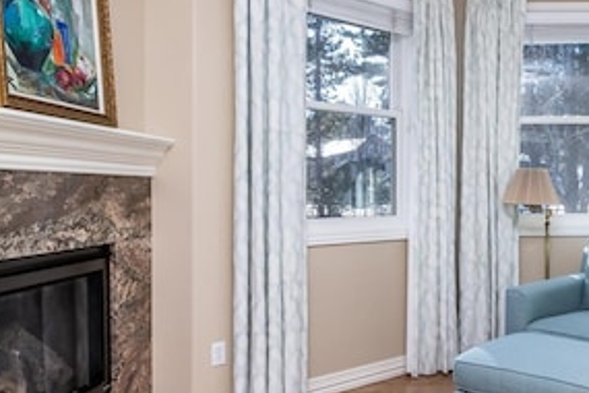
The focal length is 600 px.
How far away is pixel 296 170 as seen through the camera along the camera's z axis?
3.11 m

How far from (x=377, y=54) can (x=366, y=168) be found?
2.29 ft

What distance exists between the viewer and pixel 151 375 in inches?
117

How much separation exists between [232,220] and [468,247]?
150 centimetres

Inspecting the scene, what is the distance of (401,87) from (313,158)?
75 cm

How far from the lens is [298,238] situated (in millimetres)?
3092

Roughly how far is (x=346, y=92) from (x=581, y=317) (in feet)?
6.00

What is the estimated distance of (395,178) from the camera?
3.70 metres

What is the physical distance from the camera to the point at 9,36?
2.24 metres

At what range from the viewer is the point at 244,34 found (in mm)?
3005

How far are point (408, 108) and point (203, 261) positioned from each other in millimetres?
1558

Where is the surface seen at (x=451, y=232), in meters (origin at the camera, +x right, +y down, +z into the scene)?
(0.98, 0.23, 3.64)

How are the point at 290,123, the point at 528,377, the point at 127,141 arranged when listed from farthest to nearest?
the point at 290,123 → the point at 127,141 → the point at 528,377

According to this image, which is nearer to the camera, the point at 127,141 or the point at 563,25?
the point at 127,141

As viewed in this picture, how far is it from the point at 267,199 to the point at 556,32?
2.18 m

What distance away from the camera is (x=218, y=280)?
3.01 m

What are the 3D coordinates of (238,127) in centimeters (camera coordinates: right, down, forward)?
(-24, -32, 299)

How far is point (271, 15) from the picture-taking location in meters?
3.05

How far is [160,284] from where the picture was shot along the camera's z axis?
117 inches

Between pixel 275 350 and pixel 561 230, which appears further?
pixel 561 230

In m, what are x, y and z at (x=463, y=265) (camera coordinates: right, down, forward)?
(1.07, 0.44, 3.64)

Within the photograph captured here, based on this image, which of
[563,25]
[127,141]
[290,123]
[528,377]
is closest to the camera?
[528,377]

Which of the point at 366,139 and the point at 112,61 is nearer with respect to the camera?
the point at 112,61
